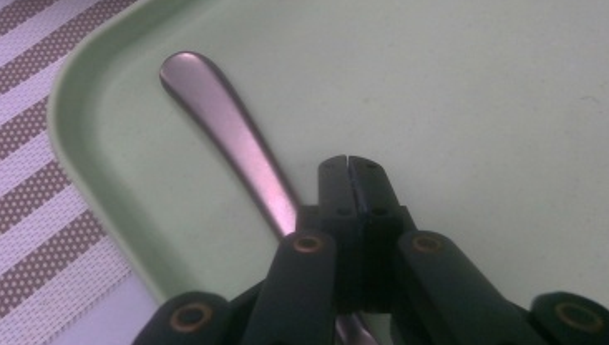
**What's the camera depth reading for point (x=566, y=87)?**
12.4 cm.

**Could you estimate how far point (x=246, y=38) is from the camera?**
13.2 cm.

**Checking: how far is point (x=425, y=50) from my camera right now?**
12.9 cm.

**How far from the camera would you say point (x=38, y=93) is?**
13.1 cm.

